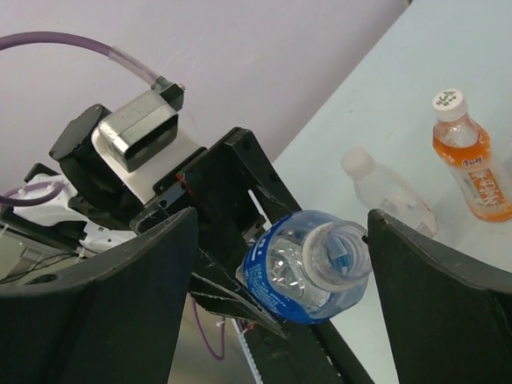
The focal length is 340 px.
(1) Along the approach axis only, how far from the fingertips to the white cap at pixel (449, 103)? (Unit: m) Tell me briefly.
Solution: 0.180m more.
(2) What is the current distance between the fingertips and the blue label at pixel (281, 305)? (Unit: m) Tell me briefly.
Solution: That's about 0.061m.
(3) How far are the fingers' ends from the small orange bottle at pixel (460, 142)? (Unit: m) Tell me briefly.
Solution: I'd put it at 0.272m.
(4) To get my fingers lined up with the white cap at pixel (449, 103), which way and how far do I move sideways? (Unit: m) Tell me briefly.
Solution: 0.160m to the right, roughly.
